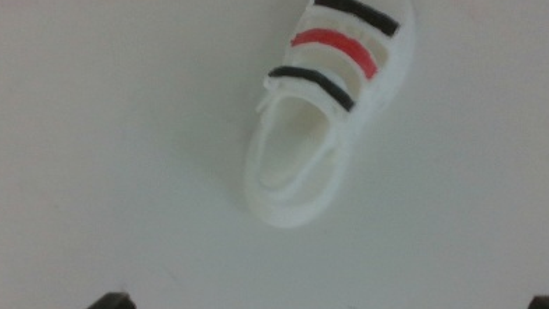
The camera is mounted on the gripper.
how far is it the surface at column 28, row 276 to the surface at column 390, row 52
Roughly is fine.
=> That's roughly 222mm.
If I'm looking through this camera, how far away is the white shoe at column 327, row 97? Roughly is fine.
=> Approximately 262mm.
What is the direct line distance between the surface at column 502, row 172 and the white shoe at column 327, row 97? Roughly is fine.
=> That's roughly 95mm.
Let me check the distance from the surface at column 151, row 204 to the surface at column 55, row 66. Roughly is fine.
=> Approximately 98mm.
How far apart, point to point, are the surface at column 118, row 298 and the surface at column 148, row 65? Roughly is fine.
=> Roughly 247mm.
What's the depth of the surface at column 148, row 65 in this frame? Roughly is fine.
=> Around 345mm.
